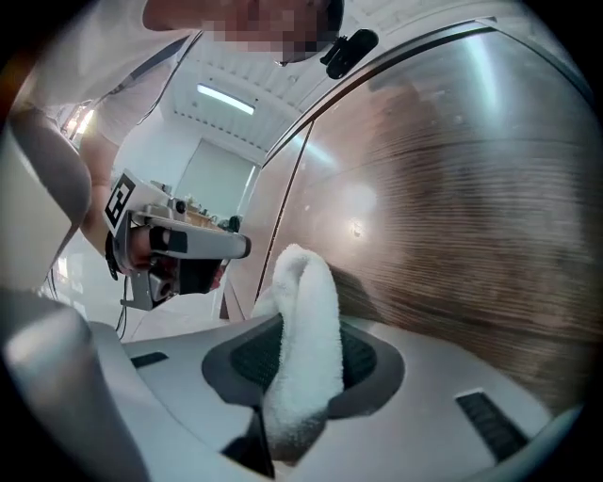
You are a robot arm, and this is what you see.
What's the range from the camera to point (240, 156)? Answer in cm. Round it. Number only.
356
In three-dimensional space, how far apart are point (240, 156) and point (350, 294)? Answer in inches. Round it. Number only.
185
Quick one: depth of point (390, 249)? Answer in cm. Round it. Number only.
8
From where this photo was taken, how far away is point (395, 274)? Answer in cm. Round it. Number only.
8
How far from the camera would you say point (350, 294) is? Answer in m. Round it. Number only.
0.10
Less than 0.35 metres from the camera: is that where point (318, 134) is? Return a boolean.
true
